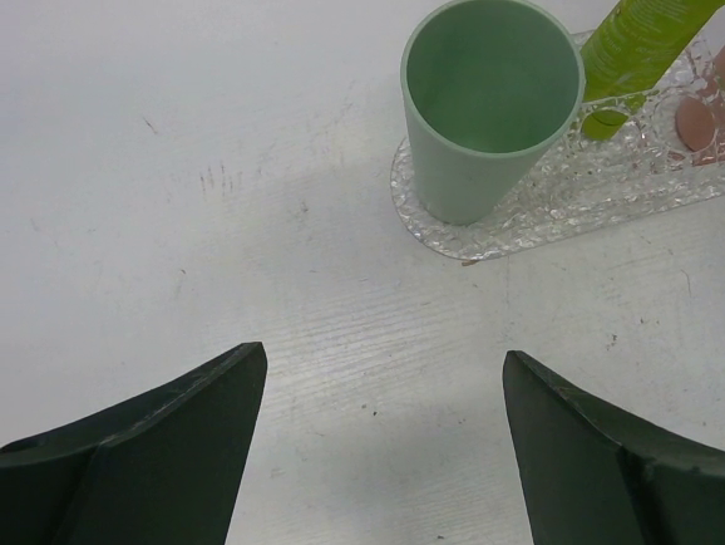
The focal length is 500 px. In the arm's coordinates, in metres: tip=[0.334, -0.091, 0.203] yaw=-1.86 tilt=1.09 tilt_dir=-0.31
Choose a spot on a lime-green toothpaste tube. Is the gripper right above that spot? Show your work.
Lime-green toothpaste tube: pixel (647, 29)
Going straight down, the gripper lands at: (387, 385)
Error right in the picture ≈ 0.134 m
Error up in the picture ≈ 0.175 m
Picture right, in the arm's axes = (cos(yaw), sin(yaw)) = (cos(-1.86), sin(-1.86)) = (-0.285, -0.958)
Picture up, in the arm's axes = (-sin(yaw), cos(yaw)) = (0.958, -0.285)
Move = error right × picture right + error up × picture up = 0.134 × (-0.285, -0.958) + 0.175 × (0.958, -0.285) = (0.129, -0.178) m
Goal = tip + move = (0.334, -0.091) + (0.129, -0.178) = (0.463, -0.269) m
Length of the move = √(0.129² + (-0.178)²) = 0.220 m
Lined up (within 0.02 m)? 0.220 ≥ 0.02, so no
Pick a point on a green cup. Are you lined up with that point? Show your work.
Green cup: pixel (492, 69)
Going straight down, the gripper lands at: (387, 385)
Error right in the picture ≈ 0.059 m
Error up in the picture ≈ 0.173 m
Picture right, in the arm's axes = (cos(yaw), sin(yaw)) = (cos(-1.86), sin(-1.86)) = (-0.285, -0.958)
Picture up, in the arm's axes = (-sin(yaw), cos(yaw)) = (0.958, -0.285)
Move = error right × picture right + error up × picture up = 0.059 × (-0.285, -0.958) + 0.173 × (0.958, -0.285) = (0.149, -0.106) m
Goal = tip + move = (0.334, -0.091) + (0.149, -0.106) = (0.483, -0.197) m
Length of the move = √(0.149² + (-0.106)²) = 0.183 m
Lined up (within 0.02 m)? 0.183 ≥ 0.02, so no
